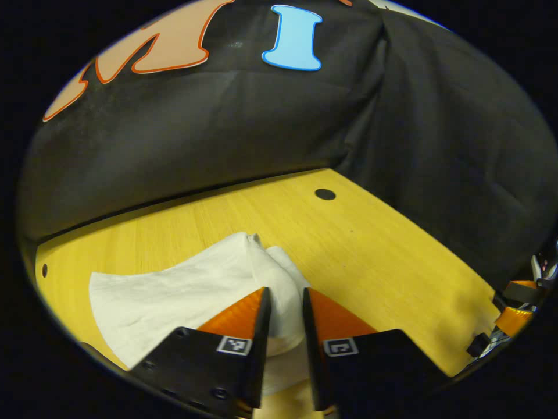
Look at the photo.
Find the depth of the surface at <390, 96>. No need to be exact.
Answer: 453 millimeters
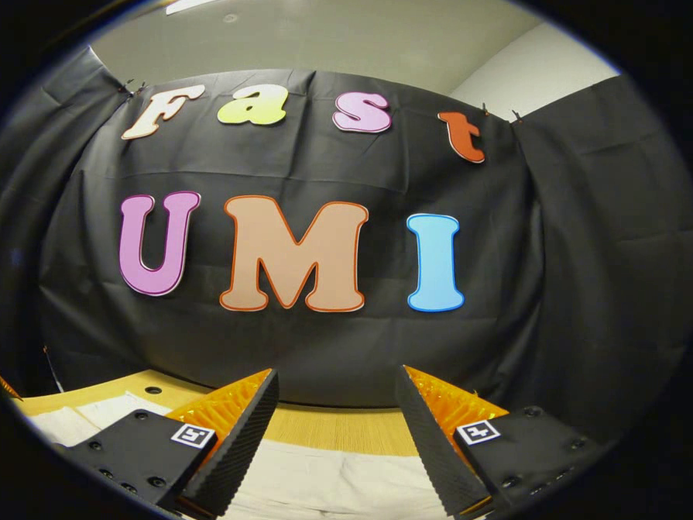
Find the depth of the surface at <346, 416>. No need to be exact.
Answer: 547 millimeters
